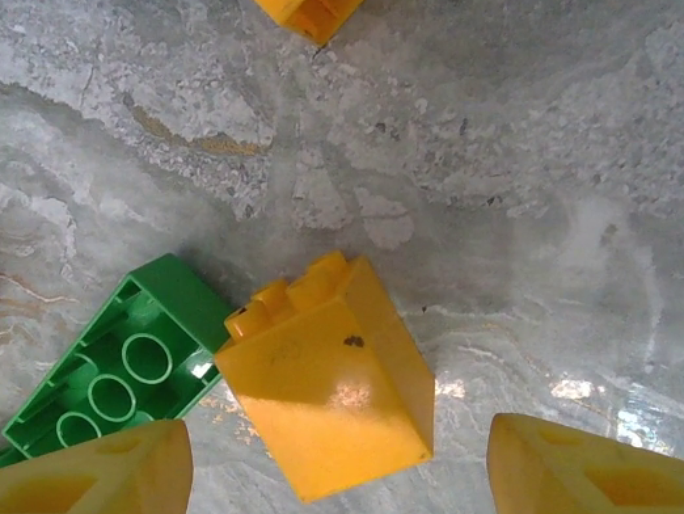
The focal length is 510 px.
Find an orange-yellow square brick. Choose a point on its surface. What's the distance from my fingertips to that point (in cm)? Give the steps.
Where the fingertips would meet: pixel (340, 442), depth ≈ 9.3 cm
Orange-yellow square brick: pixel (323, 365), depth ≈ 10.0 cm
Ahead = object depth - fingertip depth = 10.0 - 9.3 = 0.7 cm
Right of the fingertips ≈ -0.3 cm
Down from the fingertips ≈ -1.3 cm
Straight-line distance = √(ahead² + right² + down²) = √(0.7² + (-0.3)² + (-1.3)²) = 1.5 cm
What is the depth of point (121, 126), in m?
0.131
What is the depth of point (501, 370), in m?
0.127
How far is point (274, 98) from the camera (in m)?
0.121
